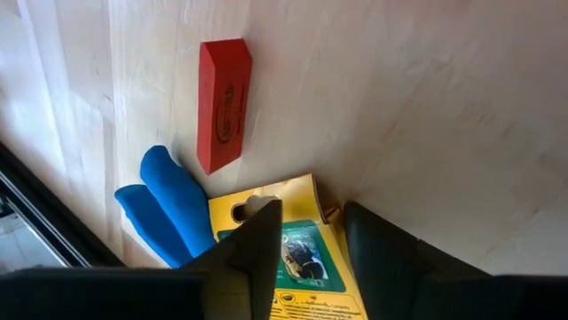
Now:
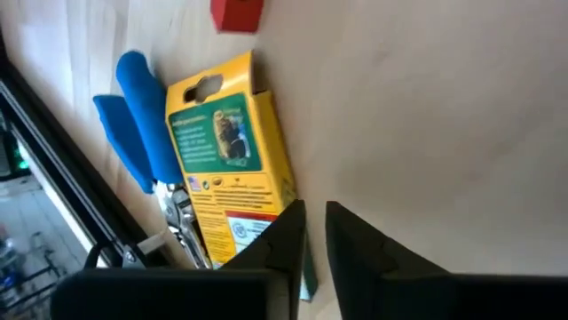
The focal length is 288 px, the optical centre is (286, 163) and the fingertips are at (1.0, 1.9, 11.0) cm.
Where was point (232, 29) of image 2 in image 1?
[218, 167]
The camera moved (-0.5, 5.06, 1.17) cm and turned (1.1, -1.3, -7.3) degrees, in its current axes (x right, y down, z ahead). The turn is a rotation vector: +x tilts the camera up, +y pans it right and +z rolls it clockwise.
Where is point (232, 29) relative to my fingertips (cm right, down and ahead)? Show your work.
In image 1: (218, 167)
Lens distortion: small
Without the rotation = (218, 167) rotated by (-1.1, 1.3, 7.3) degrees = (225, 164)
Shift in y = 164 - 29 = 135 px
Pixels from centre = 164 - 163 = 1 px
Depth = (focal length * move down - pixels from centre * move ahead) / shift = (288 * 5.06 - 1 * 1.17) / 135 = (1457.28 - 1.17) / 135 = 1456.11 / 135 = 10.8 cm
Right of the camera = (x - centre x) * depth / focal length = (232 - 286) * 10.8 / 288 = -2.0 cm
Down from the camera = (y - centre y) * depth / focal length = (29 - 163) * 10.8 / 288 = -5.0 cm
From the fingertips = (right, down, depth) - fingertips = (-2.0, -5.0, 10.8) - (1.0, 1.9, 11.0) = (-3.0, -6.9, -0.2) cm
Between the fingers? no
